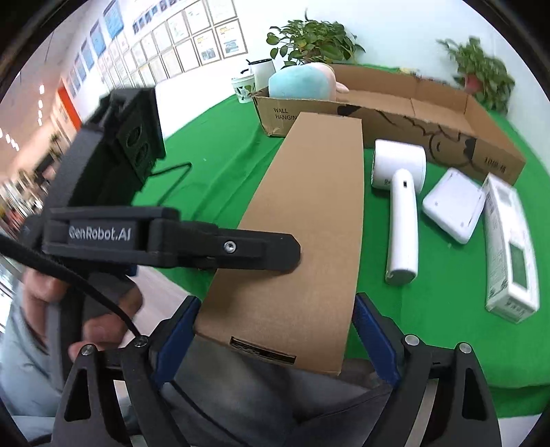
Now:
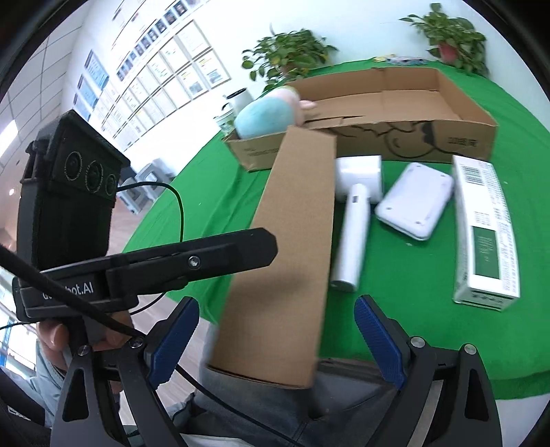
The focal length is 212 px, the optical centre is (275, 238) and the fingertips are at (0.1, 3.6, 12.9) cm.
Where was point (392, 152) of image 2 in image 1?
[431, 154]
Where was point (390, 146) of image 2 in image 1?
[431, 147]
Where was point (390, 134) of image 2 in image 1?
[436, 137]
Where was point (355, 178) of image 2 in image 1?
[400, 164]
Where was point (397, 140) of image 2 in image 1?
[439, 144]
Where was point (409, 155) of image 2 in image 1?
[445, 161]
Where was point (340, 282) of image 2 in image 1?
[402, 272]
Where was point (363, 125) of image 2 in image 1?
[415, 120]
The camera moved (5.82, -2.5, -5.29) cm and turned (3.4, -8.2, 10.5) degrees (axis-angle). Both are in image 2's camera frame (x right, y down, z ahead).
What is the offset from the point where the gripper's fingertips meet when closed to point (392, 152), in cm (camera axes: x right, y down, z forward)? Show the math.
Match in image 1: (431, 154)
Lens distortion: too large to triangulate
Estimated depth ≈ 24.8 cm
Right of the camera ≈ 16.6 cm
Down from the camera ≈ -12.2 cm
Offset = (right, down, depth) - fingertips = (16.6, -12.2, 24.8) - (0.1, 3.6, 12.9) = (16.5, -15.8, 11.9) cm
Between the fingers? no
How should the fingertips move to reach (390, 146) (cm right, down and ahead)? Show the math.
Match in image 1: (431, 147)
Lens distortion: too large to triangulate
Estimated depth ≈ 24.1 cm
Right of the camera ≈ 15.9 cm
Down from the camera ≈ -12.8 cm
Offset = (right, down, depth) - fingertips = (15.9, -12.8, 24.1) - (0.1, 3.6, 12.9) = (15.8, -16.4, 11.2) cm
Between the fingers? no
